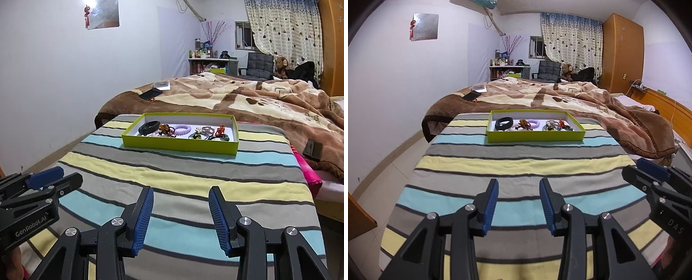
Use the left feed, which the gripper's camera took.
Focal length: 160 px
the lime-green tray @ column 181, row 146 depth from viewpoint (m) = 0.36
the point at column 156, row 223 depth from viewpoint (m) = 0.20
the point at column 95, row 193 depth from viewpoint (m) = 0.26
